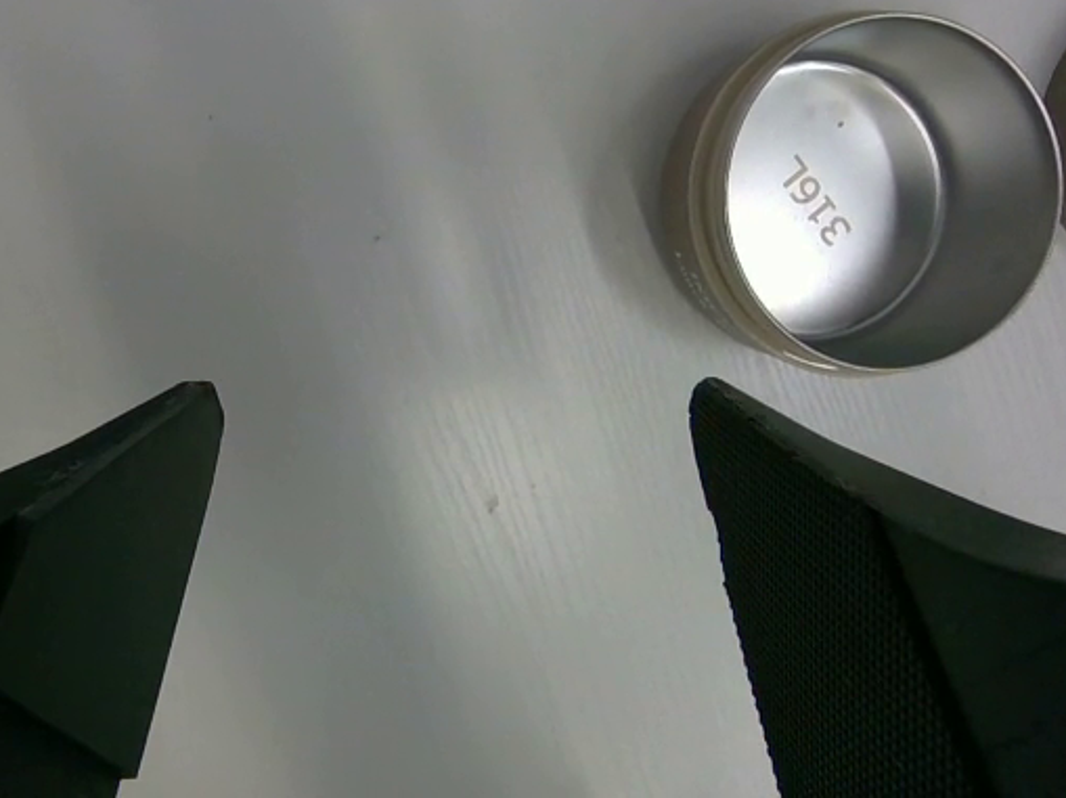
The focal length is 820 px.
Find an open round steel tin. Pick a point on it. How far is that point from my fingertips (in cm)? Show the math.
Where the fingertips would meet: pixel (447, 402), depth ≈ 14.9 cm
Open round steel tin: pixel (872, 191), depth ≈ 29.4 cm
Forward = object depth - fingertip depth = 29.4 - 14.9 = 14.5 cm
Right of the fingertips ≈ 15.5 cm
Down from the fingertips ≈ -5.7 cm
Distance = √(forward² + right² + down²) = √(14.5² + 15.5² + (-5.7)²) = 22.0 cm
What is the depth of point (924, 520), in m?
0.08
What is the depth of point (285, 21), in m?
0.28
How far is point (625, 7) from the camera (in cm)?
28.7
